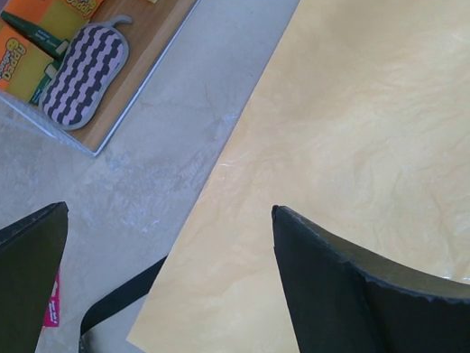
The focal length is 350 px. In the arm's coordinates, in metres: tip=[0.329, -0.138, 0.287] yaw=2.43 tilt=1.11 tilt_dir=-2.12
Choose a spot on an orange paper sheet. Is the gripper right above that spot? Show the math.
Orange paper sheet: pixel (351, 136)
Going straight down, the gripper lands at: (249, 231)
Error right in the image ≈ 0.117 m
Error up in the image ≈ 0.102 m
Image right, in the arm's axes = (cos(yaw), sin(yaw)) = (cos(2.43), sin(2.43)) = (-0.757, 0.653)
Image up, in the arm's axes = (-sin(yaw), cos(yaw)) = (-0.653, -0.757)
Move = error right × image right + error up × image up = 0.117 × (-0.757, 0.653) + 0.102 × (-0.653, -0.757) = (-0.155, -0.001) m
Target = tip + move = (0.329, -0.138) + (-0.155, -0.001) = (0.174, -0.139) m
Distance to move = √((-0.155)² + (-0.001)²) = 0.155 m
Lined up (within 0.02 m)? 0.155 ≥ 0.02, so no
